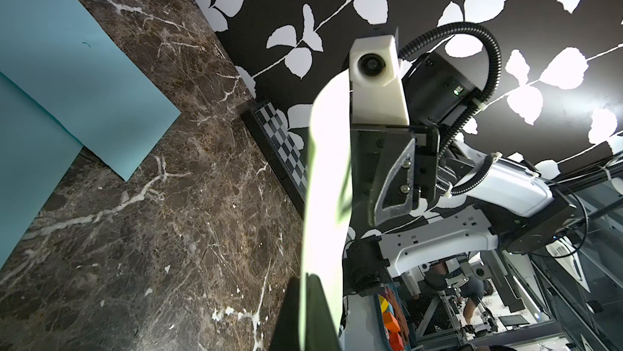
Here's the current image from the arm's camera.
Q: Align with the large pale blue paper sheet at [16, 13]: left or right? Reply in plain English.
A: To center on the large pale blue paper sheet at [16, 13], the arm must translate left.
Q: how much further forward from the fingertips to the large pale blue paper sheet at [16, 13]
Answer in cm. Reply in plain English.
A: Measured along the approach axis, the fingertips are short of the large pale blue paper sheet at [16, 13] by 21.4 cm.
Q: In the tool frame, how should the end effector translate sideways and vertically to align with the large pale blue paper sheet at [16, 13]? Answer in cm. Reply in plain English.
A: The alignment correction needed for the large pale blue paper sheet at [16, 13] in gripper coordinates is 27.7 cm left and 7.8 cm up.
